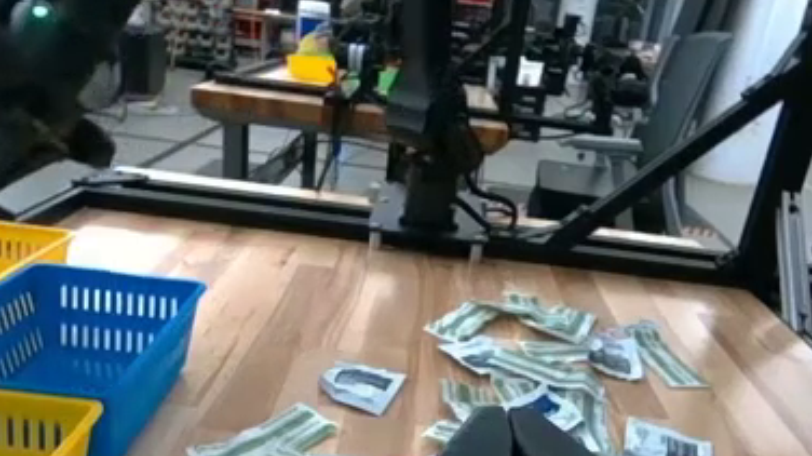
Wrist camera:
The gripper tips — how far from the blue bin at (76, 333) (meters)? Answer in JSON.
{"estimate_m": 0.426}
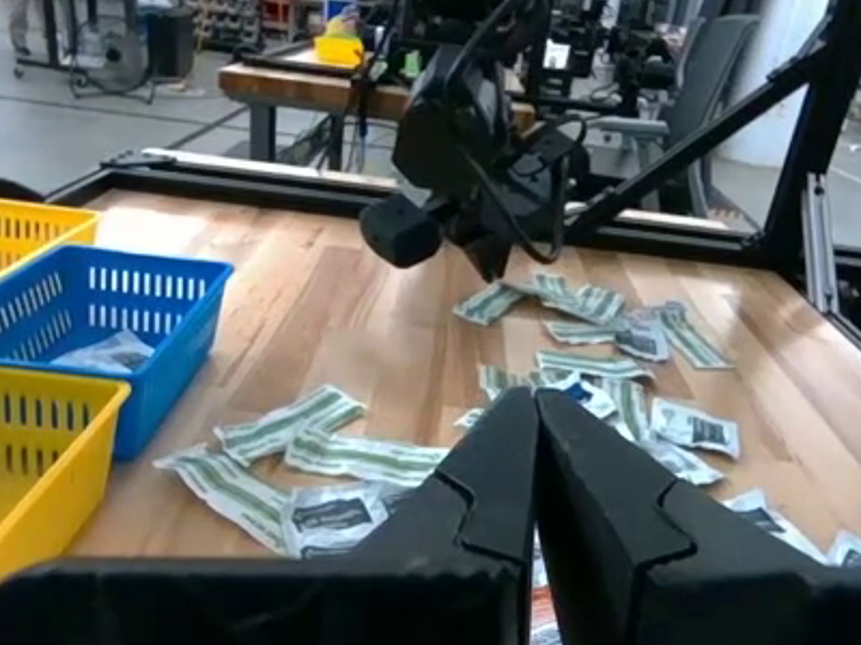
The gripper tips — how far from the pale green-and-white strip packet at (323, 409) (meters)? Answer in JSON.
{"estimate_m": 0.323}
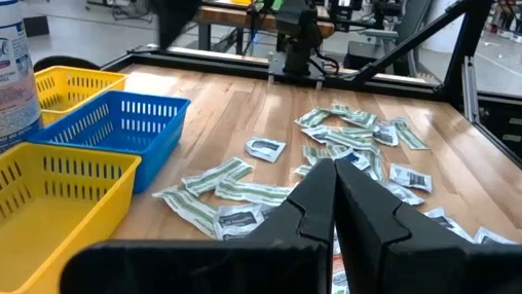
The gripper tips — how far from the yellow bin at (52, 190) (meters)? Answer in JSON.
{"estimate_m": 0.333}
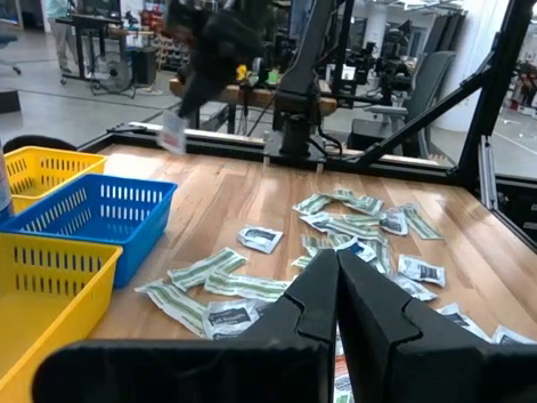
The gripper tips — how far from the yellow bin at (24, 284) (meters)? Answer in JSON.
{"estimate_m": 0.333}
